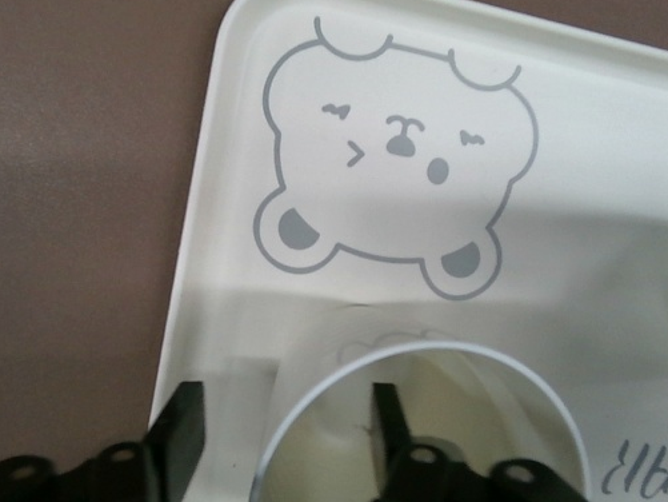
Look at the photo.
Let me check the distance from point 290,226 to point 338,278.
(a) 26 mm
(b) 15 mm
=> (a)
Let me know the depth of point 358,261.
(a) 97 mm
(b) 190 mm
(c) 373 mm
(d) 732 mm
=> (b)
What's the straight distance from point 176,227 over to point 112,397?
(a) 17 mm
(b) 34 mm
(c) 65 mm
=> (c)
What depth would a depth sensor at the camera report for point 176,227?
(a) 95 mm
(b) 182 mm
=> (b)
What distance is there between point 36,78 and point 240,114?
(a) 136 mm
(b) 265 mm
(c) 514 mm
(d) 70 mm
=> (d)
